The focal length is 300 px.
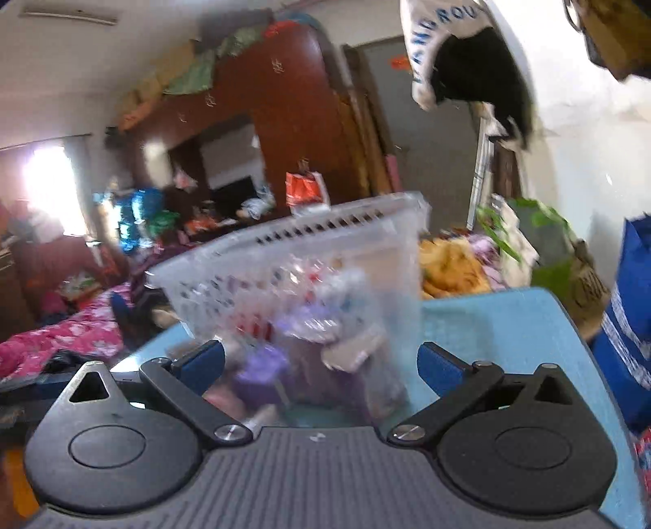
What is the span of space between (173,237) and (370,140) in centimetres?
224.5

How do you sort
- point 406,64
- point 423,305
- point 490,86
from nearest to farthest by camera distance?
point 423,305, point 490,86, point 406,64

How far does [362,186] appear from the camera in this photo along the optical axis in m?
2.498

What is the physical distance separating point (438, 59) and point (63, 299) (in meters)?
3.267

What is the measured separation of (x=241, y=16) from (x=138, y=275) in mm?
2691

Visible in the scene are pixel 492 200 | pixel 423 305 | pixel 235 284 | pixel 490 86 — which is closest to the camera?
pixel 235 284

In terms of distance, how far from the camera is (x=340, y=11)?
2252 mm

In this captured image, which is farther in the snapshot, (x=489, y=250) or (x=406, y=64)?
(x=406, y=64)

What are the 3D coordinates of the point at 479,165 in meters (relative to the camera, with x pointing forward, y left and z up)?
(1.648, -0.987, 0.668)

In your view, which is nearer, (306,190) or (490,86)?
(490,86)

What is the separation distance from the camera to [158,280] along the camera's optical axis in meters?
0.293

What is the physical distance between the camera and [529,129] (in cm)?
95.3

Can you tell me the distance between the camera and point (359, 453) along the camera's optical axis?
0.052 metres

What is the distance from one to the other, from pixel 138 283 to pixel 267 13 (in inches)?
111.08

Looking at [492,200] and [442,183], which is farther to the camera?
[442,183]

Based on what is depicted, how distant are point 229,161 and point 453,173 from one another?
2.378 meters

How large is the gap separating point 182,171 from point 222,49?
1.433m

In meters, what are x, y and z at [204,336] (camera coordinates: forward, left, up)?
(0.298, 0.125, -0.068)

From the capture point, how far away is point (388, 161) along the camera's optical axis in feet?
8.446

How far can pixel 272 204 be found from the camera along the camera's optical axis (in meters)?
2.755

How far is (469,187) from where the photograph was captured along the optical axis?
2.368 metres

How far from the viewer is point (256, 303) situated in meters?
0.248

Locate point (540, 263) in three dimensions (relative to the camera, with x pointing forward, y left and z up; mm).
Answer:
(554, -489, 18)
